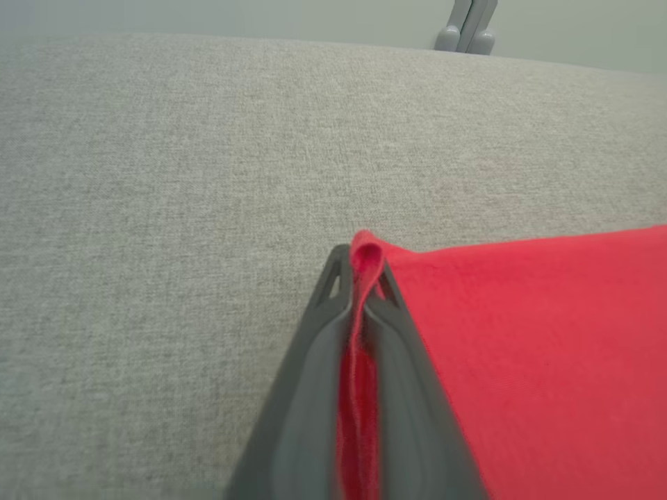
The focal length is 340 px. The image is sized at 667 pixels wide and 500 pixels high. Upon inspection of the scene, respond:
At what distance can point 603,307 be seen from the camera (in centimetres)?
13.3

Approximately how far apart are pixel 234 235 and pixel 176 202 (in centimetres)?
3.0

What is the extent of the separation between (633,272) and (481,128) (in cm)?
10.6

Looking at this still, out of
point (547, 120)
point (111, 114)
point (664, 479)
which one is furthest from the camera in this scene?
point (547, 120)

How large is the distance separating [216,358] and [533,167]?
0.179 metres

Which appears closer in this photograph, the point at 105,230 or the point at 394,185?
the point at 105,230

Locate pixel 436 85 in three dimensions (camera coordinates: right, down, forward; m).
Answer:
(0.068, -0.109, 0.216)

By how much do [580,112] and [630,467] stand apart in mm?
213

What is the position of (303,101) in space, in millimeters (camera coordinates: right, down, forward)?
(-17, -84, 187)

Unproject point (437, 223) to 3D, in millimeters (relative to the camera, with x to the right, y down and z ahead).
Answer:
(46, -12, 148)

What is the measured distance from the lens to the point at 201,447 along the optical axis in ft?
0.324

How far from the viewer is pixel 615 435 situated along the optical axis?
10.7 centimetres

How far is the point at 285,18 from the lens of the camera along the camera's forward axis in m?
0.514

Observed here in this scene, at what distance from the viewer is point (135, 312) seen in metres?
0.116

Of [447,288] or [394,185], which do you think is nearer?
[447,288]

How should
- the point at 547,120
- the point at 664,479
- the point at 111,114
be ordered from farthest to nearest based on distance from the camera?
the point at 547,120, the point at 111,114, the point at 664,479

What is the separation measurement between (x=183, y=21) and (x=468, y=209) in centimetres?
56.4

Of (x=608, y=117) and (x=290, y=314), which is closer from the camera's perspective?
(x=290, y=314)

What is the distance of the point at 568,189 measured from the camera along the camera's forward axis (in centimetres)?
16.9

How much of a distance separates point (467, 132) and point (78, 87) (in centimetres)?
21.4

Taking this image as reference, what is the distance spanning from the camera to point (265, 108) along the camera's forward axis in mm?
179

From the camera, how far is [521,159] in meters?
0.178

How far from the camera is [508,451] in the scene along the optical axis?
10.2 centimetres
